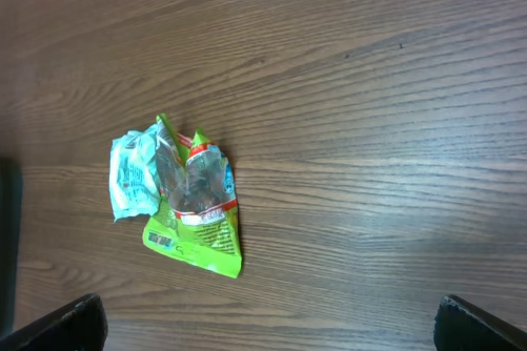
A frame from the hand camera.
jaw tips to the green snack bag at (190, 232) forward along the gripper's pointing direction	254 mm
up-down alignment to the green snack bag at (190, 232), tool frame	down 134 mm
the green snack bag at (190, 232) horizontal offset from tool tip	left 88 mm
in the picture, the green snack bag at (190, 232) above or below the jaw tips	above
